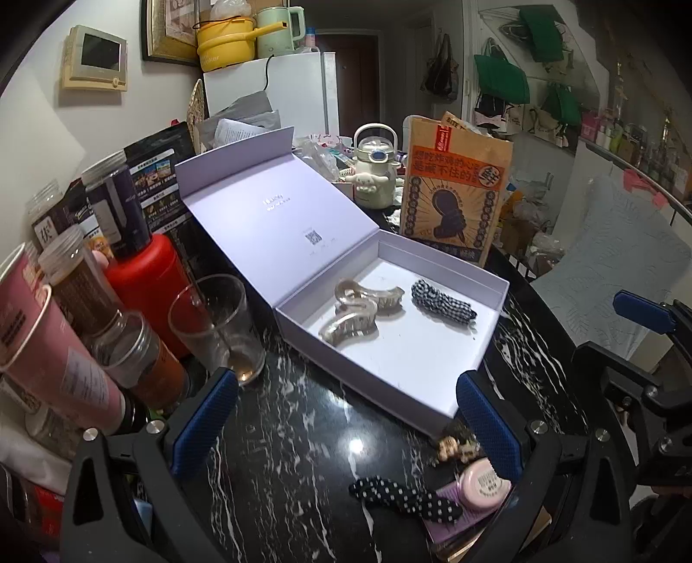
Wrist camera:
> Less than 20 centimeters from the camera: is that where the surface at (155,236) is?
no
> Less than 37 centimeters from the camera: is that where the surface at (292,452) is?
yes
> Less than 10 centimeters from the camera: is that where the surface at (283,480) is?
no
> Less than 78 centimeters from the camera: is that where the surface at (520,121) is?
no
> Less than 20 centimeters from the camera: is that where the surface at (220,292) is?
no
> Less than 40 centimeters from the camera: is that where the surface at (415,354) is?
yes
